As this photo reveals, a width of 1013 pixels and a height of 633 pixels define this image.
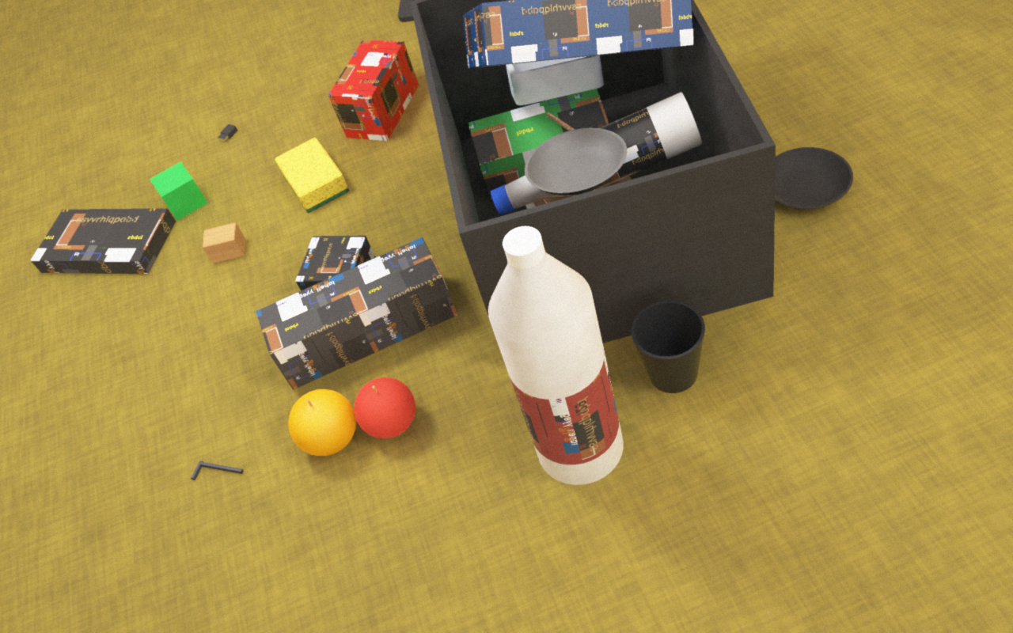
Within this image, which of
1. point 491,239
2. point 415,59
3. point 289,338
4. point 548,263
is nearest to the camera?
point 548,263

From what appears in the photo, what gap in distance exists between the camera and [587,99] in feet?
3.828

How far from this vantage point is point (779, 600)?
850 millimetres

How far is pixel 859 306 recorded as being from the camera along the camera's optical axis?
3.352 feet

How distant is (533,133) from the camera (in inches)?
45.60

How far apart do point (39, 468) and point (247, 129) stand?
0.575 m

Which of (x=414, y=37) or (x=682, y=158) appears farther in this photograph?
(x=414, y=37)

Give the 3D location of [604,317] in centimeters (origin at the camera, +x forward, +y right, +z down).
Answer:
(102.7, 10.3, 0.1)

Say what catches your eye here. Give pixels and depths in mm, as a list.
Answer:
- hex key (214, 467): 1058 mm
- bowl (576, 161): 1028 mm

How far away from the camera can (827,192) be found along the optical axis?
1.123 metres

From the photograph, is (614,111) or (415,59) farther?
(415,59)

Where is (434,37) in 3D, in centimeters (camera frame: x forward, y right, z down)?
(118.8, -8.8, -34.2)

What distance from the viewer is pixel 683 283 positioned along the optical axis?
100.9 centimetres

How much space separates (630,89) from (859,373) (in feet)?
1.716

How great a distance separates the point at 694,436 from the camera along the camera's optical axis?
96.7 cm

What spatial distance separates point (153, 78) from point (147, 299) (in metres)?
0.496

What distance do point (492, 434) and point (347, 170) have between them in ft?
1.618

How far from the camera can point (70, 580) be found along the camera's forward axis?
3.319 ft
